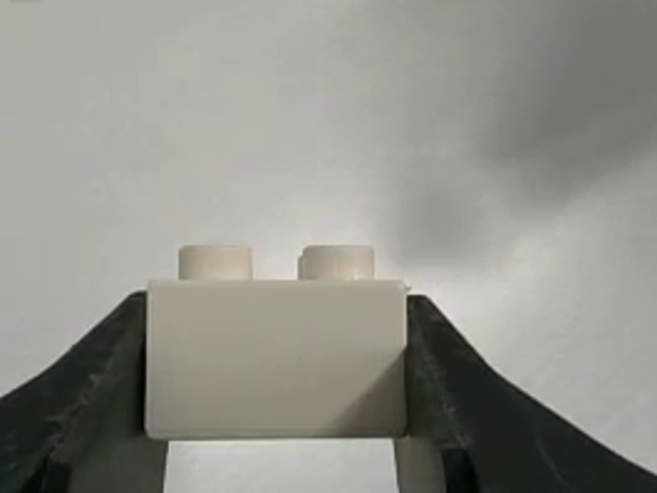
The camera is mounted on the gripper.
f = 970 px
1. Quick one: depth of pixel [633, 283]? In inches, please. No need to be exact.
14 inches, roughly.
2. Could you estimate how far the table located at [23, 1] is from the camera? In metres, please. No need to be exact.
0.34 metres.
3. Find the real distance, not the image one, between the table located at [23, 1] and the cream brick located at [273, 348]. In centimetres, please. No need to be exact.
I'd say 25 centimetres.
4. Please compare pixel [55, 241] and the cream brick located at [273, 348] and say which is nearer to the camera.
The cream brick located at [273, 348] is closer to the camera.
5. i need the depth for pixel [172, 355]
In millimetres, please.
The depth is 124 millimetres.
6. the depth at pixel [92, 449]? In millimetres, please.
The depth is 95 millimetres.
